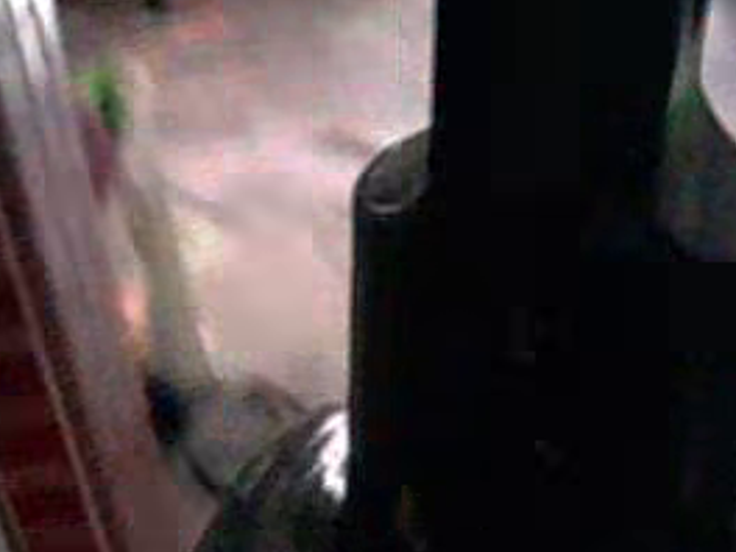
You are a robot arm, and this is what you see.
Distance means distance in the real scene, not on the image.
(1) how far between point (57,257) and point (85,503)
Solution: About 0.154 metres apart.
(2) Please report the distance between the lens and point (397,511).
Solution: Depth: 0.066 metres.
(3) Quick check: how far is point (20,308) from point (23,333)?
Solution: About 0.015 metres apart.
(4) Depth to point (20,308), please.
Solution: Approximately 0.612 metres.
